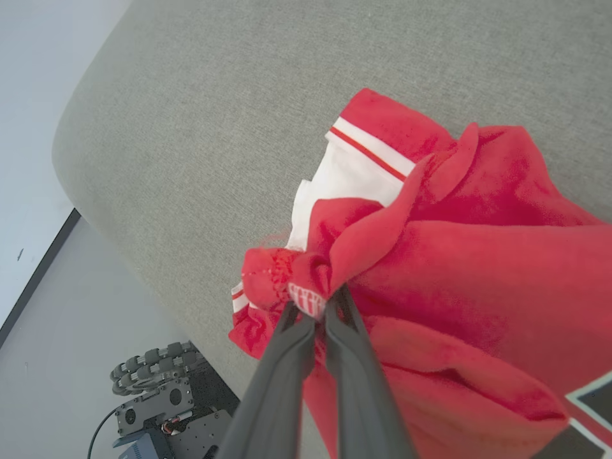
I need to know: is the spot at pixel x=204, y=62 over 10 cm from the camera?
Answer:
Yes
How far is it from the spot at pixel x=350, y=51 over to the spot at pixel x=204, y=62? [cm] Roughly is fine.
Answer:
16 cm
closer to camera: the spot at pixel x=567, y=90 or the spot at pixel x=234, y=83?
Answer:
The spot at pixel x=567, y=90
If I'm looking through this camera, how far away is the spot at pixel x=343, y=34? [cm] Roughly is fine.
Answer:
26 cm
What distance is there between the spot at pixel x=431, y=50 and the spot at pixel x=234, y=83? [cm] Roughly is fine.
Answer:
17 cm
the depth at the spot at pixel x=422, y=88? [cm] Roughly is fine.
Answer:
22 cm
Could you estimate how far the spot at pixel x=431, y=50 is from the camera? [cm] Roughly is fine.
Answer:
22 cm
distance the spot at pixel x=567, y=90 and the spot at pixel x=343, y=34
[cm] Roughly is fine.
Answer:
17 cm
